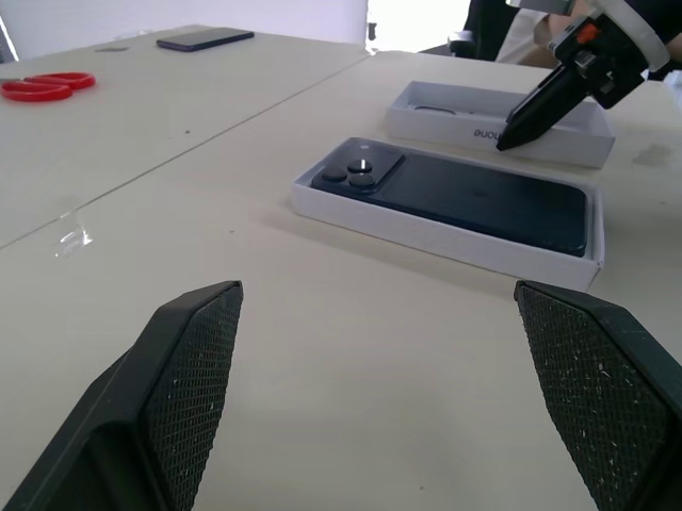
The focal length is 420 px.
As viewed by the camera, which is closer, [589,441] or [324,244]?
[589,441]

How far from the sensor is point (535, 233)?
217 millimetres

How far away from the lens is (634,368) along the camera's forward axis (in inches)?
2.47

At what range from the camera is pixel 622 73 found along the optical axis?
10.77 inches

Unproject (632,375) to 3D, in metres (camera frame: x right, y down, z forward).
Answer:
(0.044, 0.018, 0.063)

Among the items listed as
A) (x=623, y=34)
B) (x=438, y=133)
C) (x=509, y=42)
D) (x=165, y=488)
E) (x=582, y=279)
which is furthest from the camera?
(x=509, y=42)

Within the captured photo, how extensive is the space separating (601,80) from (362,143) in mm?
166

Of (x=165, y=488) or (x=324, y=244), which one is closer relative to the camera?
(x=165, y=488)

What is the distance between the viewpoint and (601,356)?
7.0cm

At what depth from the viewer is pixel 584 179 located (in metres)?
0.328

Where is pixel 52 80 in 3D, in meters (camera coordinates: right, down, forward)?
(-0.326, -0.202, 0.465)

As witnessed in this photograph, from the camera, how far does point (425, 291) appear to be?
8.57 inches

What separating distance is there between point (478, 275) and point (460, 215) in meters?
0.034

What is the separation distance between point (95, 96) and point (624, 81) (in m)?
0.508

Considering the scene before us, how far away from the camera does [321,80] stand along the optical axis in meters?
0.528

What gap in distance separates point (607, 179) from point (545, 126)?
6.8cm

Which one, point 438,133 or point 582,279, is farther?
point 438,133

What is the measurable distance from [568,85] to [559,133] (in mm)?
51

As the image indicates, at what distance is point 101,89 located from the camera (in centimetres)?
48.3

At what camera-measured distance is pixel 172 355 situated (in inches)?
2.56

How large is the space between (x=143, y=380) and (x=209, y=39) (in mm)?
747

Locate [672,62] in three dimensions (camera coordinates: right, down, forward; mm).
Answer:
(219, -130, 273)

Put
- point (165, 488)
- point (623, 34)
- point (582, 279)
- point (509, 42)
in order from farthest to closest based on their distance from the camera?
point (509, 42) → point (623, 34) → point (582, 279) → point (165, 488)
